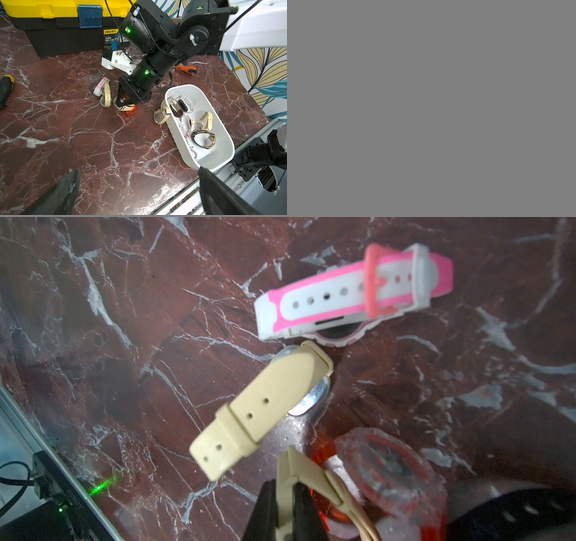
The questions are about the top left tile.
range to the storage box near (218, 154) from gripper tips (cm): 40.2
